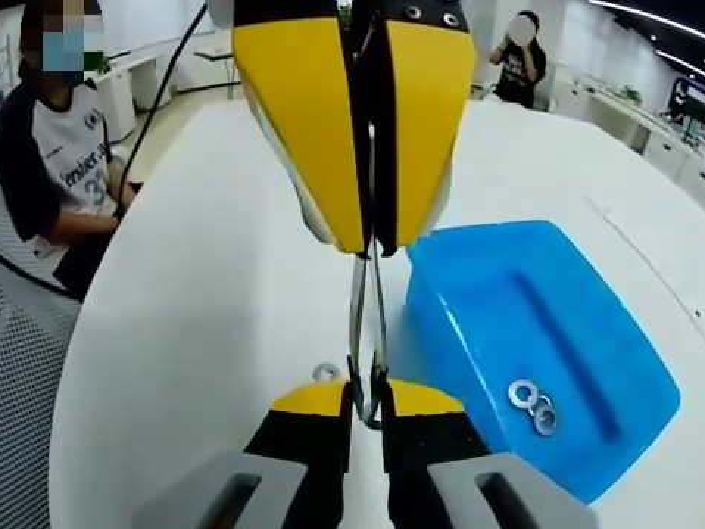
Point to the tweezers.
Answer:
[368, 321]

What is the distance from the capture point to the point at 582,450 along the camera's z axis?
121 mm

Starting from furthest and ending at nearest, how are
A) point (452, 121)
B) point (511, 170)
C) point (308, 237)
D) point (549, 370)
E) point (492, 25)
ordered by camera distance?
1. point (492, 25)
2. point (511, 170)
3. point (308, 237)
4. point (549, 370)
5. point (452, 121)

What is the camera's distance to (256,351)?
175 millimetres

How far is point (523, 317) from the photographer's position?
0.641ft

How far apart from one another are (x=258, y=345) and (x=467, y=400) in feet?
0.40

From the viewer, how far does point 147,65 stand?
95.93 inches

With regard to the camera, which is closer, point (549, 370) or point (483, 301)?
point (549, 370)

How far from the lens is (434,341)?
158mm

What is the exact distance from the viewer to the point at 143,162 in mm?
1891

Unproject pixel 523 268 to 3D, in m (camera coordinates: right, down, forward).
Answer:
(0.134, 0.005, 0.219)

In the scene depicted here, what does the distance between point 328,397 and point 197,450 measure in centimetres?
9.8

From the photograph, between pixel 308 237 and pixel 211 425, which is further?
pixel 308 237

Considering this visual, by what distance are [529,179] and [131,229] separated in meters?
0.47

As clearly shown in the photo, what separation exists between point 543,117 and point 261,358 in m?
0.87

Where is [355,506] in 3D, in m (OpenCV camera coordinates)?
(-0.001, 0.115, 0.114)

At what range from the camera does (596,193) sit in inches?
13.88

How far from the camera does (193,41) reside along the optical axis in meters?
2.80
